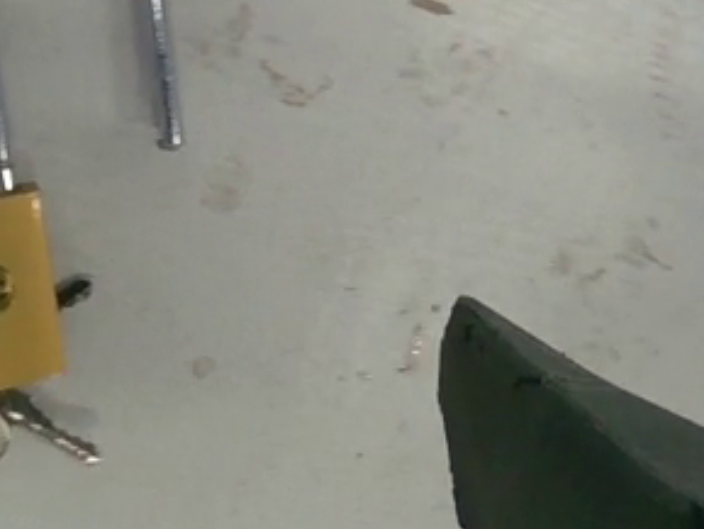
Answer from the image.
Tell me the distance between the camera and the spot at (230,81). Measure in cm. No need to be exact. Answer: About 25 cm.
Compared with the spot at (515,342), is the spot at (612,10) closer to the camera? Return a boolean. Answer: False
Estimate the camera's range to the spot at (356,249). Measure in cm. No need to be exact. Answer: About 29 cm.
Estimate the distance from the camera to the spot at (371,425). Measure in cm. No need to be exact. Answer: About 31 cm.
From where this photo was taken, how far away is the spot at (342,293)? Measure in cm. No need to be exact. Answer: About 29 cm.
